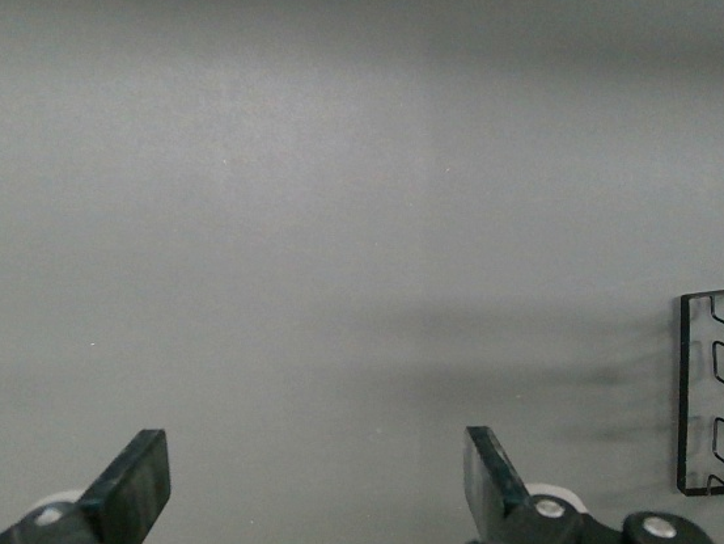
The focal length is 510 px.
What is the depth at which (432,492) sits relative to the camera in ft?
1.892

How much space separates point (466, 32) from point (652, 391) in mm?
432

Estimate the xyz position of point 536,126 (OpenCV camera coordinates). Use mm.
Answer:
(178, -149, 520)

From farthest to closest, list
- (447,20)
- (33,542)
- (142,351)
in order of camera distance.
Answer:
(142,351), (447,20), (33,542)

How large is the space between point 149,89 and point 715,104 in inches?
22.68

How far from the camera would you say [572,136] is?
1.712 ft

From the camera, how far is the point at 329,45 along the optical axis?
506mm

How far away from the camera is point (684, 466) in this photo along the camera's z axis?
1.875ft

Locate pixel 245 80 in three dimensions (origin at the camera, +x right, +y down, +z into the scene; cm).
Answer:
(-11.8, -19.4, 51.0)

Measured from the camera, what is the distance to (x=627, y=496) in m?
0.580

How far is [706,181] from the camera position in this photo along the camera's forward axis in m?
0.530

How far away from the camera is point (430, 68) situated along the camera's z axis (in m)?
0.511

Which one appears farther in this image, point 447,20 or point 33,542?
point 447,20

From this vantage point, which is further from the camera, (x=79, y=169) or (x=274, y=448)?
(x=274, y=448)

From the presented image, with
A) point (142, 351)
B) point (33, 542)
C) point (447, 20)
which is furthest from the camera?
point (142, 351)

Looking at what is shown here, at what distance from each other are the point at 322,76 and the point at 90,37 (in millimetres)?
238

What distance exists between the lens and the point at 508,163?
1.723ft

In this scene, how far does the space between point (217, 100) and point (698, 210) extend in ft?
1.678

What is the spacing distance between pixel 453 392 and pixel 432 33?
0.376 metres

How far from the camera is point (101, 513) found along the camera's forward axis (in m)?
0.113

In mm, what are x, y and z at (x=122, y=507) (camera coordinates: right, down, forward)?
(-58, 57, 121)

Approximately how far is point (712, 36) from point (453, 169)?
28.7 cm

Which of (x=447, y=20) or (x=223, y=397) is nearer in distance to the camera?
(x=447, y=20)
